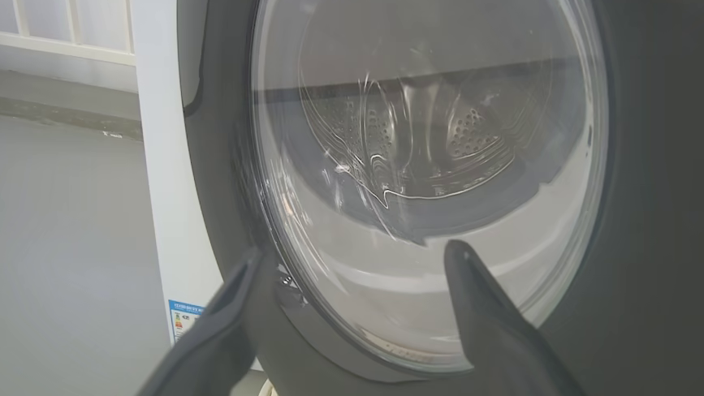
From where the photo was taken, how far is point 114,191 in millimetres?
1054

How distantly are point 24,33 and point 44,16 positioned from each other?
0.320 feet

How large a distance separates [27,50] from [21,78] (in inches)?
4.14

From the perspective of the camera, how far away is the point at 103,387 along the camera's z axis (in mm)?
569

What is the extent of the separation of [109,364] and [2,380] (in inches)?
5.31

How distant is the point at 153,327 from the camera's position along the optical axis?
0.676 metres

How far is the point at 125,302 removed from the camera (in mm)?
721

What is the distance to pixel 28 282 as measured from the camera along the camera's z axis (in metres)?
0.732

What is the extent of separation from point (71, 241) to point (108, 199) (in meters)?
0.184

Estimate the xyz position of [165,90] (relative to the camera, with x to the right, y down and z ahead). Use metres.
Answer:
(-0.193, -0.111, 0.424)

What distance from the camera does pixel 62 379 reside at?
0.571 m

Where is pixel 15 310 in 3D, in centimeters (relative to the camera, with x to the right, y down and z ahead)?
(-56.7, 18.9, 67.3)

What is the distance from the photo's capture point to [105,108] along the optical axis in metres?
1.340

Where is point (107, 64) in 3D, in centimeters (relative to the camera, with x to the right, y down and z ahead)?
(-84.2, -45.9, 141.4)

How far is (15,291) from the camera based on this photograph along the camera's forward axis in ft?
2.329

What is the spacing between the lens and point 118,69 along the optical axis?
1.420 metres

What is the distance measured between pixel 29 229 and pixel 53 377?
0.445 meters

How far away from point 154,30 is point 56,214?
746 millimetres
